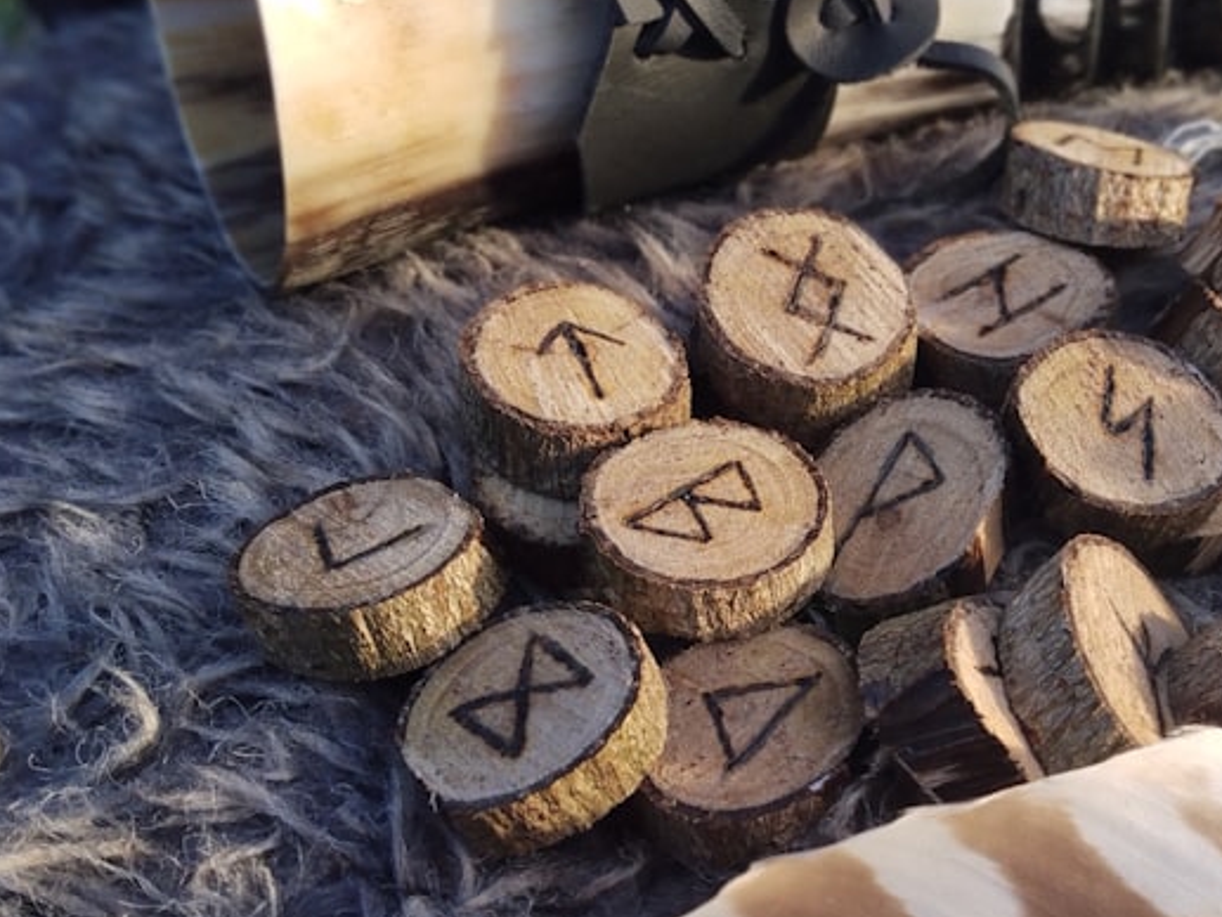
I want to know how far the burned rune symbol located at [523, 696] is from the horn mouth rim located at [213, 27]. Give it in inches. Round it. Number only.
5
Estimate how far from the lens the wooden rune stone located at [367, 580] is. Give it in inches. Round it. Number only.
11
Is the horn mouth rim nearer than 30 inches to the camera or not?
yep
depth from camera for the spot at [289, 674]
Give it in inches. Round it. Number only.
12
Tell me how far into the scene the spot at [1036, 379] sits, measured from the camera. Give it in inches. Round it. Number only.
12
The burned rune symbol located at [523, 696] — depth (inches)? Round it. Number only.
11
